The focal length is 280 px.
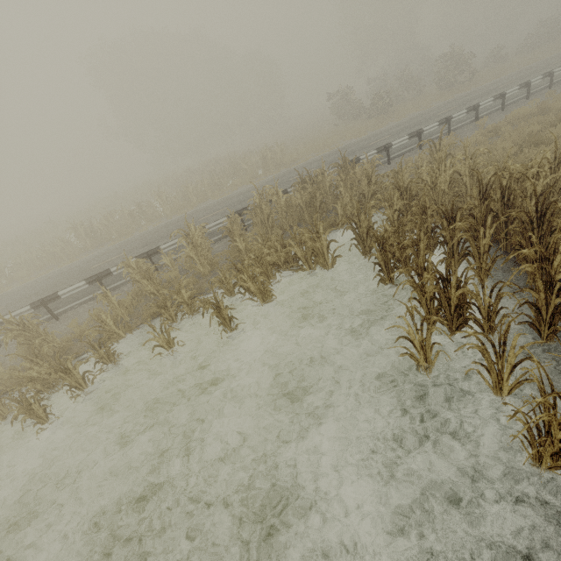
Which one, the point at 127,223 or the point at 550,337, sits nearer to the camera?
the point at 550,337

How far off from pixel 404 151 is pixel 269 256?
1084 centimetres

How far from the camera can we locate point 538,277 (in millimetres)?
4133

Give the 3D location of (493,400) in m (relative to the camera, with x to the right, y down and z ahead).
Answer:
(3.20, 1.79, 4.20)

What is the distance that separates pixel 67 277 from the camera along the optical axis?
46.1ft

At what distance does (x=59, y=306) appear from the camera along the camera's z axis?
11.4m

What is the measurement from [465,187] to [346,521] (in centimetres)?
865

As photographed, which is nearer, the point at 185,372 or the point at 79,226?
the point at 185,372

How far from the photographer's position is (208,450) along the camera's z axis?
534 cm

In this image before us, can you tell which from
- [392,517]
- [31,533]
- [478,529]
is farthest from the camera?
[31,533]

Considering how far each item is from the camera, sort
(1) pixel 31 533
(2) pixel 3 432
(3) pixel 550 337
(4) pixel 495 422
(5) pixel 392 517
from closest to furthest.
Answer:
(5) pixel 392 517 < (4) pixel 495 422 < (3) pixel 550 337 < (1) pixel 31 533 < (2) pixel 3 432

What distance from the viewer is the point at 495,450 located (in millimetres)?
3721

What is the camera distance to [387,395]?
491cm

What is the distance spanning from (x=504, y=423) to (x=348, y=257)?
5.87 metres

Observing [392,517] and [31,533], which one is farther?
[31,533]

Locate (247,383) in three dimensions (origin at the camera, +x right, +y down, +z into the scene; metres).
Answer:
(-0.75, 2.34, 6.38)

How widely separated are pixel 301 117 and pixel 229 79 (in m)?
22.5

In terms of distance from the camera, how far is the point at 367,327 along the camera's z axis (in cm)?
634

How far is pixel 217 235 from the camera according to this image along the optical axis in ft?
41.5

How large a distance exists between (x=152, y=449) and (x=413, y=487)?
485 cm
